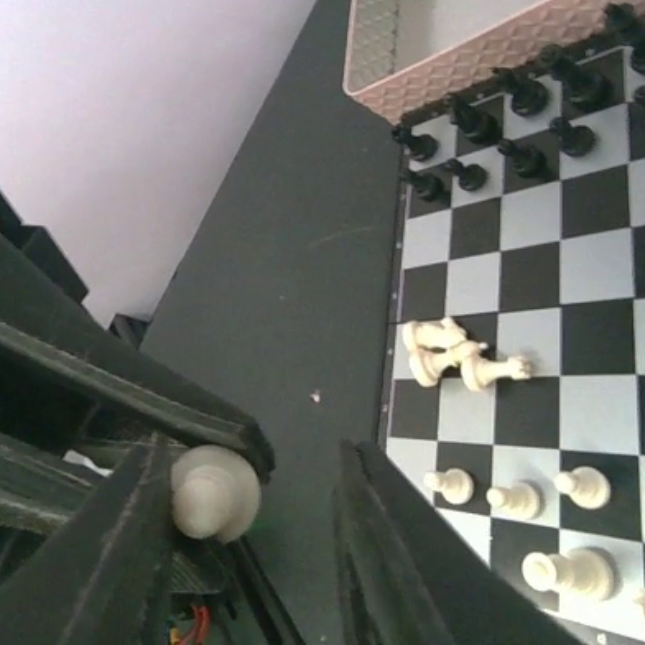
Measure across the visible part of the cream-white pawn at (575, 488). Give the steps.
Physical span ≈ 2.1 cm
Endpoints: (556, 488), (609, 488)
Apparent span = 609 − 556 = 53 px
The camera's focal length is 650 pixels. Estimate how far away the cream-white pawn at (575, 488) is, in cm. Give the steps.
Depth = focal length × physical span / apparent span = 650 × 2.1 / 53 = 25.8 cm
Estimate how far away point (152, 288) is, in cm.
72.0
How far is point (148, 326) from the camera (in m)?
0.654
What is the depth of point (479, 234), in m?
0.341
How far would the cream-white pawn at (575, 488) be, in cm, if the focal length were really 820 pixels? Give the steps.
Depth = focal length × physical span / apparent span = 820 × 2.1 / 53 = 32.5 cm
